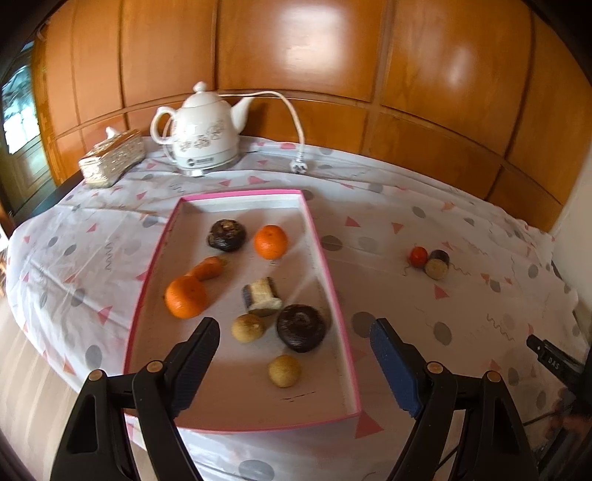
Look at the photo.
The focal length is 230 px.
what is distance of the surface at (161, 319) to the camera
A: 102 millimetres
B: 386 millimetres
C: 199 millimetres
D: 749 millimetres
-> C: 199 millimetres
Tell me how much more distant the white kettle near (201, 138) is than the surface at (251, 407).
A: 218 millimetres
B: 474 millimetres
C: 100 millimetres
-> A: 218 millimetres
What is the depth value of the cut roll near (261, 295)?
A: 663 millimetres
B: 362 millimetres
C: 198 millimetres
D: 108 millimetres
-> C: 198 millimetres
Is the surface at (310, 207) nearer the camera than the surface at (218, 308), or is it the reverse?
A: the surface at (218, 308)
B: the surface at (310, 207)
-> A: the surface at (218, 308)
Determine whether the surface at (247, 334) is positioned farther from the camera than the surface at (460, 228).
A: No
B: Yes
-> A: No
The surface at (342, 208) is how far from the camera?
A: 125 millimetres
B: 362 millimetres
C: 73 millimetres
D: 212 millimetres
-> B: 362 millimetres
Tell me the distance between the cut roll near (261, 295) and the white kettle near (201, 138).
A: 638 millimetres
B: 1164 millimetres
C: 349 millimetres
D: 191 millimetres
-> C: 349 millimetres
